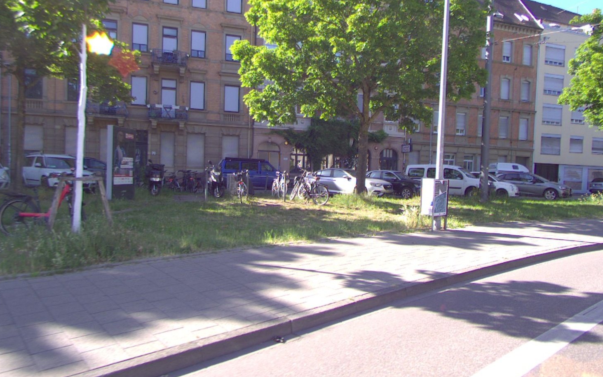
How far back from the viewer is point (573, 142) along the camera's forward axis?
133 feet

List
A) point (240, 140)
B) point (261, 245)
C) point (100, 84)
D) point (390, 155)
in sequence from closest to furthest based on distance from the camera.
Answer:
point (261, 245)
point (100, 84)
point (240, 140)
point (390, 155)

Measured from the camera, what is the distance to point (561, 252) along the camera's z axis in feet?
28.0

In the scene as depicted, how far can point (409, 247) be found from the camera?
308 inches

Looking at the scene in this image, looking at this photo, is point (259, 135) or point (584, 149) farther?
point (584, 149)

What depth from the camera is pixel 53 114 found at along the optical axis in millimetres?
25740

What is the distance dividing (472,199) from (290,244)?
1357cm

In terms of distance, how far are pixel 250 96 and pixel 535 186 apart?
59.1ft

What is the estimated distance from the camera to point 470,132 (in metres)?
36.5

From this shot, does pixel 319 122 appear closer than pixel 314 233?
No

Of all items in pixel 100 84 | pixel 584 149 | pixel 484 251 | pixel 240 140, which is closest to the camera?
pixel 484 251

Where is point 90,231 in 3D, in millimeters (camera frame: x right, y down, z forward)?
(-3320, 647, 6295)

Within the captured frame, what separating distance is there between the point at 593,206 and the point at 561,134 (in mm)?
25481

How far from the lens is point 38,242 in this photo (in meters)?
5.90

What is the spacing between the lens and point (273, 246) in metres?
7.31

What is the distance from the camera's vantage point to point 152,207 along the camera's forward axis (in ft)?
38.4

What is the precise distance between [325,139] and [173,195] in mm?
17492

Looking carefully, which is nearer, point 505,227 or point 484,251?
point 484,251

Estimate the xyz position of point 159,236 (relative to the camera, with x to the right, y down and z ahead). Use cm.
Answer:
(-261, 84, 740)

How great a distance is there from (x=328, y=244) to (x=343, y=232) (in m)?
1.28

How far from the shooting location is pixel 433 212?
1027cm

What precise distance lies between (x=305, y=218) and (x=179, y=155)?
19.8 meters

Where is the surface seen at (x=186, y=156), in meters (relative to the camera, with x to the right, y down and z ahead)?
(-8.22, -2.17, 28.92)
